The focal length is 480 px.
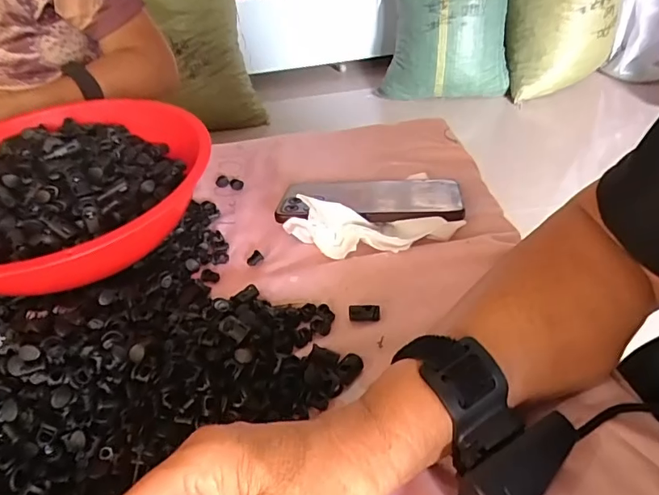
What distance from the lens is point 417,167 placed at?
490mm

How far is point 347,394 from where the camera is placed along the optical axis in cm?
31.1

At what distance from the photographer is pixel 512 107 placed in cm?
160.9

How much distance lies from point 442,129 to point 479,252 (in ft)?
0.698

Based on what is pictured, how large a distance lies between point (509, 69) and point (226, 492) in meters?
1.721

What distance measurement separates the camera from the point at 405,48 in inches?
62.39

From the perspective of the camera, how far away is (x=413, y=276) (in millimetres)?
368

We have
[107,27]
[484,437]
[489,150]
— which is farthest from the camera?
[489,150]

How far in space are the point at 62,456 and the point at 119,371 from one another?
5.4 cm

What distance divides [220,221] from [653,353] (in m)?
0.367

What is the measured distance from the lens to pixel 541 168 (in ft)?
5.861

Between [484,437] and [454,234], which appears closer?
[484,437]

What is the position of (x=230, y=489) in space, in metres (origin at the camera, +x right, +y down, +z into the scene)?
(-0.041, 0.101, 0.201)

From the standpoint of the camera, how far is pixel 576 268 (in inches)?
11.15

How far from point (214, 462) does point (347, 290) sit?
0.616ft

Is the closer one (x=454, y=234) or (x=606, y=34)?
(x=454, y=234)

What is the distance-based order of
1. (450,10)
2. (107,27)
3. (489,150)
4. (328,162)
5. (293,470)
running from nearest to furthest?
(293,470)
(328,162)
(107,27)
(450,10)
(489,150)

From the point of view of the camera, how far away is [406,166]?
494 millimetres

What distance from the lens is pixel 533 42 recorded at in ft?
5.027

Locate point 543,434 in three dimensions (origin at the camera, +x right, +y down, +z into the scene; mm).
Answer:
(109, 95, 243)

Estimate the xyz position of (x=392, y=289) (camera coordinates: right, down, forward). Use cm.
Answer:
(4.8, 3.2, 36.2)

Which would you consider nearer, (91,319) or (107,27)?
(91,319)

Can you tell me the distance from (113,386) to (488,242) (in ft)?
0.928
